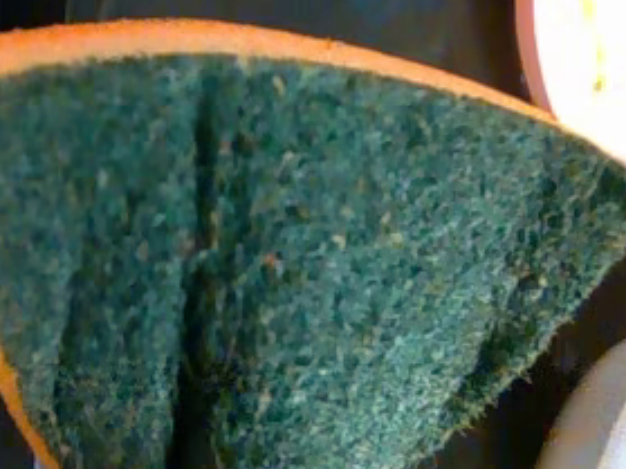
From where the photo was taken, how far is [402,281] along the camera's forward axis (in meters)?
0.07

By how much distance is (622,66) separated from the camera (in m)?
0.33

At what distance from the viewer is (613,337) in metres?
0.34

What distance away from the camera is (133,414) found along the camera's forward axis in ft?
0.22

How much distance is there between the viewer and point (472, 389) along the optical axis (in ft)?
0.26

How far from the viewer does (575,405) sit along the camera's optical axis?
30.2 cm

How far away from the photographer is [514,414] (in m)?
0.31

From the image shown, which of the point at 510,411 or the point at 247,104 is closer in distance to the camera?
the point at 247,104

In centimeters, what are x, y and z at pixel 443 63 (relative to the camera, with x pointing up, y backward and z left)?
(6.2, -28.0, -4.7)

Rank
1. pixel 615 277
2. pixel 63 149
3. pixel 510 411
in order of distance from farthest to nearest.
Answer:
pixel 615 277 → pixel 510 411 → pixel 63 149

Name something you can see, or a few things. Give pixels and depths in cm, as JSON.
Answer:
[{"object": "sponge", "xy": [261, 317], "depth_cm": 6.7}]

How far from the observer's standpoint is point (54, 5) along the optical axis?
16.3 centimetres

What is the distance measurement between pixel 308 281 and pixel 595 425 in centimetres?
25.9

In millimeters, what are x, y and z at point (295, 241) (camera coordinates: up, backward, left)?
(-1, -68, 2)

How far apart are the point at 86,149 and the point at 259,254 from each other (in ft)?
0.06

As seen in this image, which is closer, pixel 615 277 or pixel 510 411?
pixel 510 411

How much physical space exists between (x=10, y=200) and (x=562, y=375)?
0.30 meters
